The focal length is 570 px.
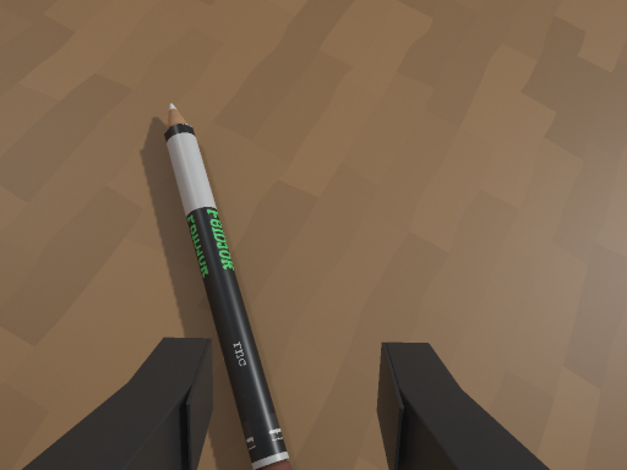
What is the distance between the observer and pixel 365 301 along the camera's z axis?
0.175m

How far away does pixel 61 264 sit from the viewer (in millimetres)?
166

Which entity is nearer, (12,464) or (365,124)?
(12,464)

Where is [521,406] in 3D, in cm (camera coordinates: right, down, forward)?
(6.1, 5.0, 16.8)

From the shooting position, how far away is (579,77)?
0.232 m

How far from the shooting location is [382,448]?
157mm

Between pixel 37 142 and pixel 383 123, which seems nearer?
pixel 37 142

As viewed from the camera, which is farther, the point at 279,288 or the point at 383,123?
the point at 383,123

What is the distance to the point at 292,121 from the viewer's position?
20.0cm

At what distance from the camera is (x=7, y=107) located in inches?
7.31

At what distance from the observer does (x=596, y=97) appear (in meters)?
0.229

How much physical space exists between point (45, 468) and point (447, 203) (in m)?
0.153

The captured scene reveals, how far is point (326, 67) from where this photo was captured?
21.4 cm

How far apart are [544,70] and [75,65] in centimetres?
17.8

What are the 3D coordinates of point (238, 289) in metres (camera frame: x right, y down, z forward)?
(-0.021, 0.015, 0.163)

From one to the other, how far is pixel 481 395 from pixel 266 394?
2.53 inches
